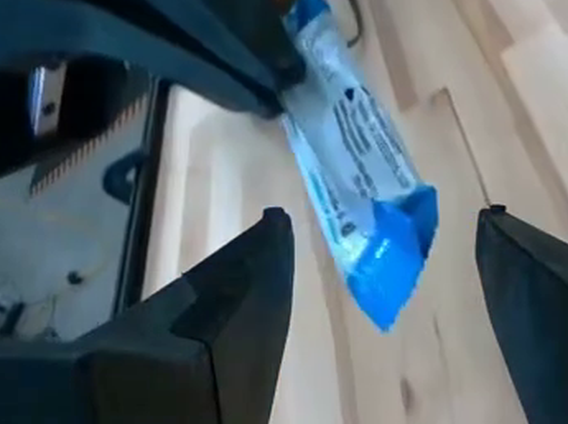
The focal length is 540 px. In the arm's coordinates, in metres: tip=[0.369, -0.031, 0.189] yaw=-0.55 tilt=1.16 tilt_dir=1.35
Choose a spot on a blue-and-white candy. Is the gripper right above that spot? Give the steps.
Blue-and-white candy: pixel (359, 158)
Where the gripper would land: (388, 231)
Offset right in the picture ≈ -0.001 m
Offset up in the picture ≈ 0.015 m
Picture right, in the arm's axes = (cos(yaw), sin(yaw)) = (cos(-0.55), sin(-0.55)) = (0.853, -0.523)
Picture up, in the arm's axes = (-sin(yaw), cos(yaw)) = (0.523, 0.853)
Move = offset right × picture right + offset up × picture up = -0.001 × (0.853, -0.523) + 0.015 × (0.523, 0.853) = (0.007, 0.013) m
Target = tip + move = (0.369, -0.031) + (0.007, 0.013) = (0.376, -0.018) m
Length of the move = √(0.007² + 0.013²) = 0.015 m
Lined up (within 0.02 m)? 0.015 < 0.02, so yes
